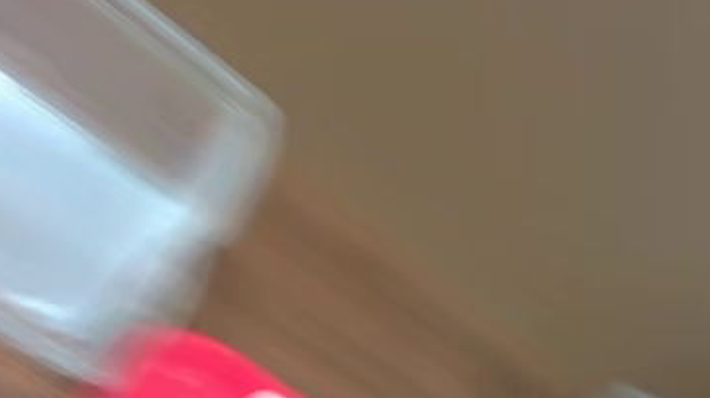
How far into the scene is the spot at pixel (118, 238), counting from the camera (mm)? Roughly 365 mm
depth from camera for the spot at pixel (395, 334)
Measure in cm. Roughly 50.8 cm
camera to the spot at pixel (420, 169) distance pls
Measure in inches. Roughly 24.5 in
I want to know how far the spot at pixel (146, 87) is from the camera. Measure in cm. Roughly 42.5 cm
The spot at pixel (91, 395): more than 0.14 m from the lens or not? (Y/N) Y
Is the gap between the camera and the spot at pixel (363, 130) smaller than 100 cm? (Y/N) Y
